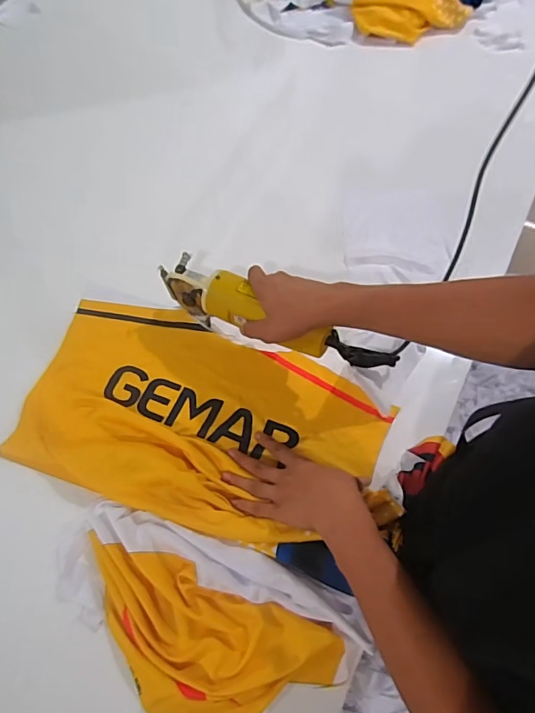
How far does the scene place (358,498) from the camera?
1.428ft

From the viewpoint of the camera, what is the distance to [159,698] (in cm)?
40.5

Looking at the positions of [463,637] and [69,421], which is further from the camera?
[69,421]

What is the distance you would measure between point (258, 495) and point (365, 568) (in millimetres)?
163

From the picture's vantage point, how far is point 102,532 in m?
0.50

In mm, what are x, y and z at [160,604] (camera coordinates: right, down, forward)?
(-121, 284, 470)

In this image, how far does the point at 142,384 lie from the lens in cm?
62.8

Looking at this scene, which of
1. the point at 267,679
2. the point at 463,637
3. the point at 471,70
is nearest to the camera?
the point at 463,637

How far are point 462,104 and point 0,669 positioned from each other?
51.25 inches

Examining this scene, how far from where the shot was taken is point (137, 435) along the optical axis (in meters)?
0.58

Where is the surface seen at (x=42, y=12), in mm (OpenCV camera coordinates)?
(-526, -769, 1164)

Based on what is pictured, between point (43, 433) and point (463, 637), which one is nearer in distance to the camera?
point (463, 637)

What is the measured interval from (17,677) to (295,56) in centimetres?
122.9

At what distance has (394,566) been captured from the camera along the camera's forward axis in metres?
0.39

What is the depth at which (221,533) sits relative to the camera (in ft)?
1.62

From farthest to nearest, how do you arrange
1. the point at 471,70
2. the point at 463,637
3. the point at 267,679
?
the point at 471,70 > the point at 267,679 > the point at 463,637

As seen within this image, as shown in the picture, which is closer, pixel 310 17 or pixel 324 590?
pixel 324 590

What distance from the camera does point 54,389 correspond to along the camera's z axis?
23.99 inches

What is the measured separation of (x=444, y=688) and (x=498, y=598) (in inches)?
3.57

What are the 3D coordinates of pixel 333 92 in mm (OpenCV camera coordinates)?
(129, -537, 1103)

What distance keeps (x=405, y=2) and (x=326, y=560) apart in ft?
3.63

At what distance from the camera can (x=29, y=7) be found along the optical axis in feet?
3.79

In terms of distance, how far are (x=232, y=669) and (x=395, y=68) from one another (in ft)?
3.79
